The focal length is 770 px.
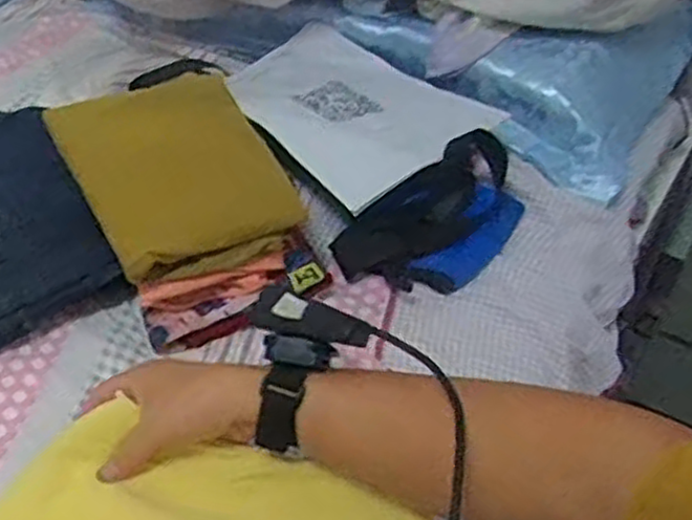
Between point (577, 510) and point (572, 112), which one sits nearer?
point (577, 510)

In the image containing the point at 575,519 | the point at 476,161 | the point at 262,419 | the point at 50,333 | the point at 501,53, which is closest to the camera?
the point at 575,519

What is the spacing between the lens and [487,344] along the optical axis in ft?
2.047

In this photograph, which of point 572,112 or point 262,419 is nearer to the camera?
point 262,419

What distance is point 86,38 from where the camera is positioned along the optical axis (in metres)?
0.954

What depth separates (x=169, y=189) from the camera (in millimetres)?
607

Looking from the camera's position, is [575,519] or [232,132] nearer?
[575,519]

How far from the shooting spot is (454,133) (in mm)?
709

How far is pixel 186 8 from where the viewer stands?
88.2 centimetres

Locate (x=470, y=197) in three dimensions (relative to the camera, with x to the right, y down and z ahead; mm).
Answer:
(111, -55, 689)

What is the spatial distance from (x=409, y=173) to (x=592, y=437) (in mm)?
334

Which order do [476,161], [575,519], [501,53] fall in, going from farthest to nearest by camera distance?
[501,53] → [476,161] → [575,519]

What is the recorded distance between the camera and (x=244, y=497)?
48.2cm

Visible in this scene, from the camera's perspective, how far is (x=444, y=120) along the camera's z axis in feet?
2.406

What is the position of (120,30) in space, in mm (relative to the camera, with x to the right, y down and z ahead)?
(-278, -282, 963)

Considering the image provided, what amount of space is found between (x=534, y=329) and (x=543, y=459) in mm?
254

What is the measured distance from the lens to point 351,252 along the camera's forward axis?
2.198 feet

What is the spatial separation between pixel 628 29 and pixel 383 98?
0.811 ft

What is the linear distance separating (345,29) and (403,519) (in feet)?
1.796

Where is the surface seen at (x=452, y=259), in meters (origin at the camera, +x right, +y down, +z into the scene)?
(0.090, 0.000, 0.650)

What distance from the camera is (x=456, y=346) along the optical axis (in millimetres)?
620

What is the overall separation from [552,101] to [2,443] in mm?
555

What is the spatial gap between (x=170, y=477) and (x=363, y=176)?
317mm
